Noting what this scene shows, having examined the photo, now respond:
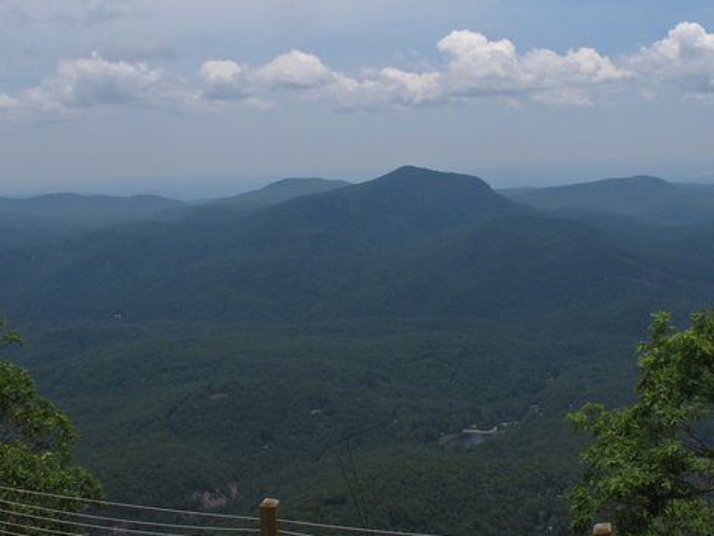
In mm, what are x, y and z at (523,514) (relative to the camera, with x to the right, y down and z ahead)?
(14399, 21240, 64393)

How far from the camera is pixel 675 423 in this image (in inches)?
504

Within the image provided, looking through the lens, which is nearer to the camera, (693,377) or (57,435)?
(693,377)

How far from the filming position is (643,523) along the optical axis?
40.2 ft

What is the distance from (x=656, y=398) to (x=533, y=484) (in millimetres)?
62853

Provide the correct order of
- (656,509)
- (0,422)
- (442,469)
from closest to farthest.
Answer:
(656,509) < (0,422) < (442,469)

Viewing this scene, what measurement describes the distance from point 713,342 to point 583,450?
3058 millimetres

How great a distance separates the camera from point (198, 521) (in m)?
71.8

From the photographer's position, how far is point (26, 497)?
12748 millimetres

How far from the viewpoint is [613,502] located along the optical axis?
43.0 feet

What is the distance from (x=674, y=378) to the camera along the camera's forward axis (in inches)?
505

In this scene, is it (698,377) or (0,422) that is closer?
(698,377)

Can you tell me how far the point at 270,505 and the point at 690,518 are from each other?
7790 mm

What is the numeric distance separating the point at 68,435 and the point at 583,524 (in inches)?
452

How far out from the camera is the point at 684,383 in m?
12.9

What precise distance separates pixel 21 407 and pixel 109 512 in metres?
54.6

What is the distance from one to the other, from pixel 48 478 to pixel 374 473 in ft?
195

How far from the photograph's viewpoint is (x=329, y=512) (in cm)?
5711

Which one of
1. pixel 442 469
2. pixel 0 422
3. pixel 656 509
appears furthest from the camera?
pixel 442 469

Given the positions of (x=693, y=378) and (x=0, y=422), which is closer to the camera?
(x=693, y=378)

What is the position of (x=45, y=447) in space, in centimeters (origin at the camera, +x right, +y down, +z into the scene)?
(-685, 401, 1755)

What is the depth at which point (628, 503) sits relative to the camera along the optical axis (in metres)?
12.6

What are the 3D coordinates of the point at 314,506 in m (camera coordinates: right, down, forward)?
(-3.21, 18.54, 59.38)
